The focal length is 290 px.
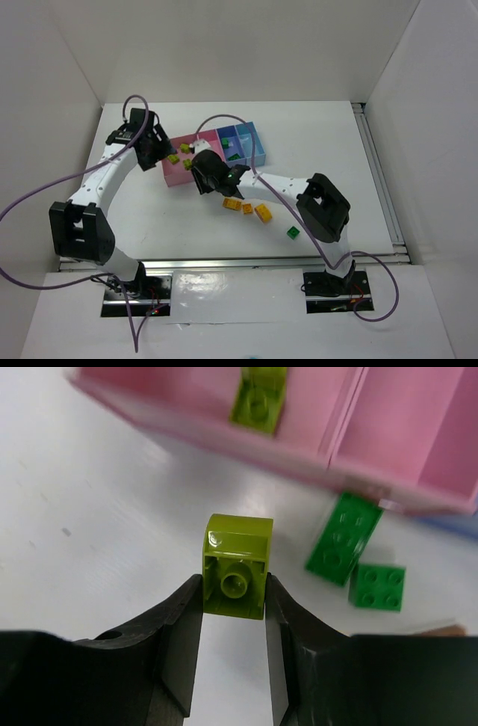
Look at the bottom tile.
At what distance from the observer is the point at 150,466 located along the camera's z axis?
0.23 metres

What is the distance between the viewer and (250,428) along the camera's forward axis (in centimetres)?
20.0

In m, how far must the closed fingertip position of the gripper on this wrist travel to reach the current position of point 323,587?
0.10

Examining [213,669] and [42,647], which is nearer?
[42,647]

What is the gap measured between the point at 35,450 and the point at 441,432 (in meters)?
0.31

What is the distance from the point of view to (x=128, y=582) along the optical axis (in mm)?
239

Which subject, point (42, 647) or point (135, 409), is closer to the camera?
point (42, 647)

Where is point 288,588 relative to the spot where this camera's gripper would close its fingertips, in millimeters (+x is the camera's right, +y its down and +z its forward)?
(39, 15, 76)

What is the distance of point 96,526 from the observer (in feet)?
0.78

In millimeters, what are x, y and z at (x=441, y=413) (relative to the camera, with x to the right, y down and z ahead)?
(138, -92, 204)

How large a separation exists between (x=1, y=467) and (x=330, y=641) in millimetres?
300

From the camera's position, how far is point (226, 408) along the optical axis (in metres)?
0.22

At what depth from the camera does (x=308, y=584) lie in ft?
0.73

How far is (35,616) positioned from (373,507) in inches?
11.34

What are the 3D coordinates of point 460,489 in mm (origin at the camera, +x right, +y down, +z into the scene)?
(114, -29, 154)

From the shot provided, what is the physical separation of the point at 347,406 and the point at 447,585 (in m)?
0.15

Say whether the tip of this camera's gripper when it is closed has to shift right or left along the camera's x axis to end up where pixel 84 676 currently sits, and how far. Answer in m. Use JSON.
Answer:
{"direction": "left", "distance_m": 0.020}

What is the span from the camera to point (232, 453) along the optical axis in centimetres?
20.9

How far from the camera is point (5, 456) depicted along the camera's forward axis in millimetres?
244

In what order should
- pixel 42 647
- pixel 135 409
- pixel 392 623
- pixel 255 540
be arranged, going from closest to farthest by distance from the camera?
1. pixel 42 647
2. pixel 255 540
3. pixel 135 409
4. pixel 392 623

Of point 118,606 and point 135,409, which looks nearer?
point 135,409

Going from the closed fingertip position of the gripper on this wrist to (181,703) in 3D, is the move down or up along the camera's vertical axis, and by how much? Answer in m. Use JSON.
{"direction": "down", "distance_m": 0.033}

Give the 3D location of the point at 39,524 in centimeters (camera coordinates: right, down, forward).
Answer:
(-17.3, -1.7, 24.4)

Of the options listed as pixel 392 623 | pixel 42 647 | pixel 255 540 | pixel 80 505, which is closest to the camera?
pixel 42 647

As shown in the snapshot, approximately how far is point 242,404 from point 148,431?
80mm

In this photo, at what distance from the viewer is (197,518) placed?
22.9cm

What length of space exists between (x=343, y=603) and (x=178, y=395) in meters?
0.20
